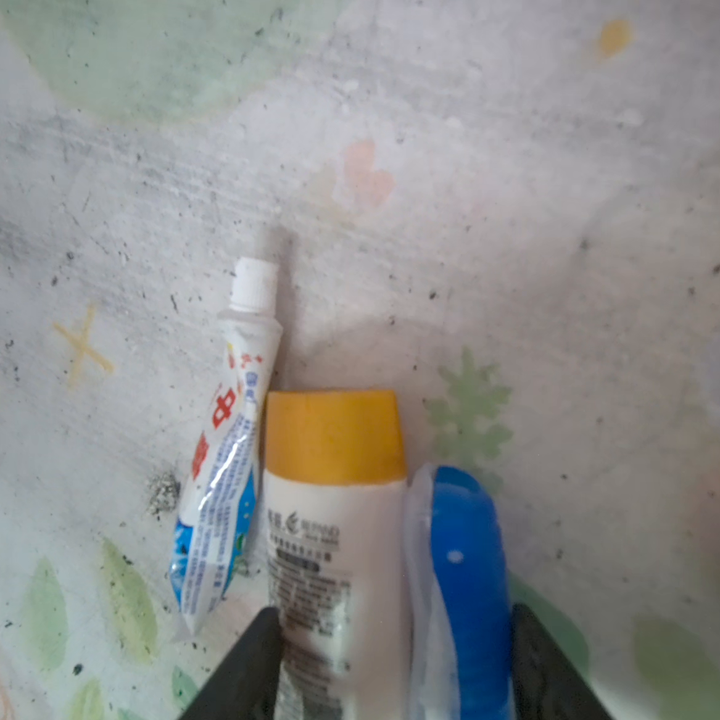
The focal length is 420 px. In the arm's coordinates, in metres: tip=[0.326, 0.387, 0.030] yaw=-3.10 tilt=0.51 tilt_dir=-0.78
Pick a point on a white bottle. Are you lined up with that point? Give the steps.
White bottle: at (330, 513)
Going straight down, the gripper lands at: (394, 623)
Error right in the picture ≈ -0.011 m
Error up in the picture ≈ 0.027 m
Picture right, in the arm's axes = (cos(yaw), sin(yaw)) = (cos(-3.10), sin(-3.10)) = (-0.999, -0.042)
Picture up, in the arm's axes = (-sin(yaw), cos(yaw)) = (0.042, -0.999)
Move = error right · picture right + error up · picture up = -0.011 · (-0.999, -0.042) + 0.027 · (0.042, -0.999) = (0.012, -0.027) m
Target = tip + move = (0.326, 0.387) + (0.012, -0.027) = (0.338, 0.360) m
Length of the move = √(0.012² + (-0.027)²) = 0.030 m
Lined up (within 0.02 m)? 0.030 ≥ 0.02, so no
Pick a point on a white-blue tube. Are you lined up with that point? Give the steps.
White-blue tube: at (228, 461)
Going straight down, the gripper lands at: (394, 623)
Error right in the picture ≈ -0.051 m
Error up in the picture ≈ 0.029 m
Picture right, in the arm's axes = (cos(yaw), sin(yaw)) = (cos(-3.10), sin(-3.10)) = (-0.999, -0.042)
Picture up, in the arm's axes = (-sin(yaw), cos(yaw)) = (0.042, -0.999)
Move = error right · picture right + error up · picture up = -0.051 · (-0.999, -0.042) + 0.029 · (0.042, -0.999) = (0.052, -0.027) m
Target = tip + move = (0.326, 0.387) + (0.052, -0.027) = (0.378, 0.360) m
Length of the move = √(0.052² + (-0.027)²) = 0.059 m
Lined up (within 0.02 m)? 0.059 ≥ 0.02, so no
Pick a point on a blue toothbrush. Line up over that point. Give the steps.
Blue toothbrush: at (466, 545)
Going straight down, the gripper lands at: (394, 623)
Error right in the picture ≈ 0.016 m
Error up in the picture ≈ 0.021 m
Picture right, in the arm's axes = (cos(yaw), sin(yaw)) = (cos(-3.10), sin(-3.10)) = (-0.999, -0.042)
Picture up, in the arm's axes = (-sin(yaw), cos(yaw)) = (0.042, -0.999)
Move = error right · picture right + error up · picture up = 0.016 · (-0.999, -0.042) + 0.021 · (0.042, -0.999) = (-0.015, -0.022) m
Target = tip + move = (0.326, 0.387) + (-0.015, -0.022) = (0.311, 0.365) m
Length of the move = √((-0.015)² + (-0.022)²) = 0.027 m
Already lined up (within 0.02 m)? 0.027 ≥ 0.02, so no
